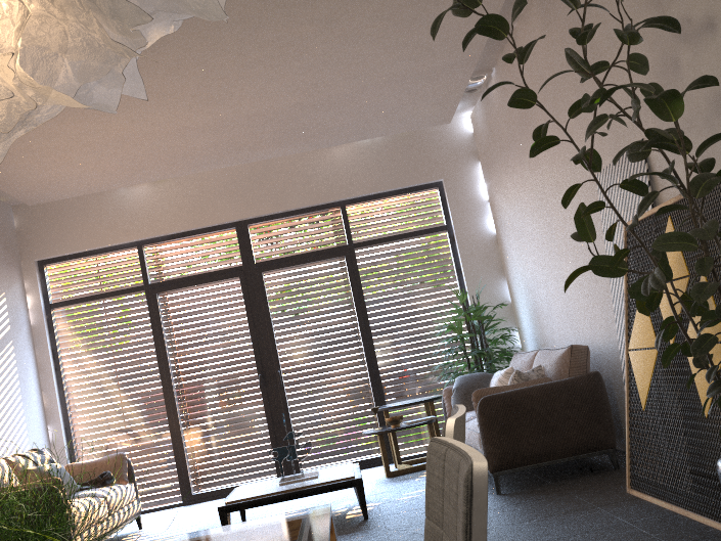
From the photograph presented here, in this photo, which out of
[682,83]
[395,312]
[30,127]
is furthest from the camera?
[395,312]

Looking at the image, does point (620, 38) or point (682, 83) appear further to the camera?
point (682, 83)

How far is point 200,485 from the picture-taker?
31.9 feet

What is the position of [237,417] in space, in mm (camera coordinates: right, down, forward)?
(-1335, 1600, 9804)

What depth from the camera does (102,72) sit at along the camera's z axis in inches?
70.6

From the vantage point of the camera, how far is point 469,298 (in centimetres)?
984

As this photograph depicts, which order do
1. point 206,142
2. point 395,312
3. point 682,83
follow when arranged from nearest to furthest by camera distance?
point 682,83
point 206,142
point 395,312

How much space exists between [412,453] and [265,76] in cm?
464

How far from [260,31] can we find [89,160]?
113 inches

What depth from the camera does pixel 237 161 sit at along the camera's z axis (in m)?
9.43

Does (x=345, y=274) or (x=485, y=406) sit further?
(x=345, y=274)

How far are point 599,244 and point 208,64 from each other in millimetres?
3098

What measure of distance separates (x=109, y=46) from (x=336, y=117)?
7.01 metres

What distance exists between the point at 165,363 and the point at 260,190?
215 centimetres

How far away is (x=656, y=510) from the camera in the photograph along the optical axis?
15.8 ft

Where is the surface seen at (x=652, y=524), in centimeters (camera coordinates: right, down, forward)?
(146, 126, 454)

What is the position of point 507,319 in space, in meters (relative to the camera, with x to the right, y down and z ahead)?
(1.59, 0.53, 9.83)

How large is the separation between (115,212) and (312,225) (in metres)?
2.17

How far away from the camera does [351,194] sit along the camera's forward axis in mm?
9942

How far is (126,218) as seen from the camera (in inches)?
388

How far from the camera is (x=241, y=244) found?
32.6 feet

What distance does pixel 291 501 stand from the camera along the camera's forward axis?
819cm

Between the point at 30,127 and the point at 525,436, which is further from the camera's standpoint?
the point at 525,436
